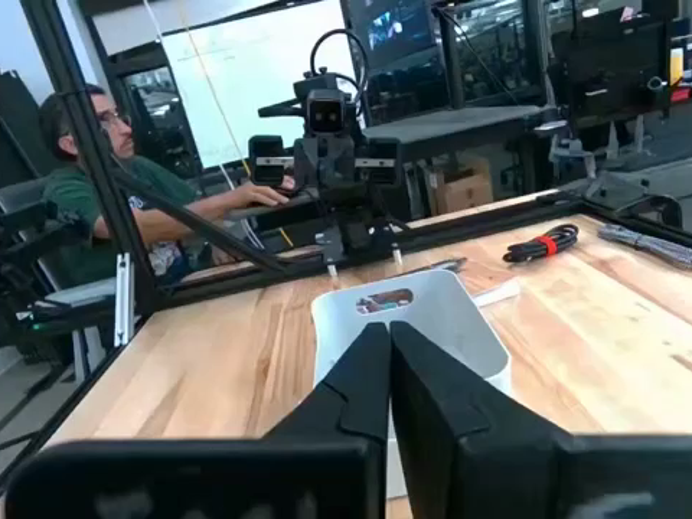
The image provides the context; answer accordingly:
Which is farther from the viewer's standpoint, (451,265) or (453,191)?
(453,191)

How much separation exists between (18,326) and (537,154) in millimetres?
3343

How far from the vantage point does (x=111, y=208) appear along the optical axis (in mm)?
718

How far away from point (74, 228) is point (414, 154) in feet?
2.379

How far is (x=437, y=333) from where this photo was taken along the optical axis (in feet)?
1.533

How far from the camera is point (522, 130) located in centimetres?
113.0

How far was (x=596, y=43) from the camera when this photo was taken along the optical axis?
2123 mm

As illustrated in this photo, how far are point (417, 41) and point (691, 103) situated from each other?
1883 mm

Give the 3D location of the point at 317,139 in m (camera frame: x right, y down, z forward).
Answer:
(-0.033, -0.145, 0.570)

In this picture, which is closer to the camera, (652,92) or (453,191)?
(652,92)

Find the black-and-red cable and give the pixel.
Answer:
(544,247)

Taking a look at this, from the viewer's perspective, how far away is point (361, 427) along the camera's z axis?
60 millimetres

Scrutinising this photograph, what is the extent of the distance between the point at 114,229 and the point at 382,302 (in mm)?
480

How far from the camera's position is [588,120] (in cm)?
221.3

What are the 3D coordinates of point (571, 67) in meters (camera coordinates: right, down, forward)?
(1.037, -0.884, 2.144)

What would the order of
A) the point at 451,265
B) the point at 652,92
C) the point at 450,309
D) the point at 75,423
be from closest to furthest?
the point at 450,309 → the point at 75,423 → the point at 451,265 → the point at 652,92

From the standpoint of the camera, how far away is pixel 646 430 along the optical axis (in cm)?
31.9

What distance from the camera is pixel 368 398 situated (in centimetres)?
6.9

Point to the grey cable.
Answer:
(650, 241)
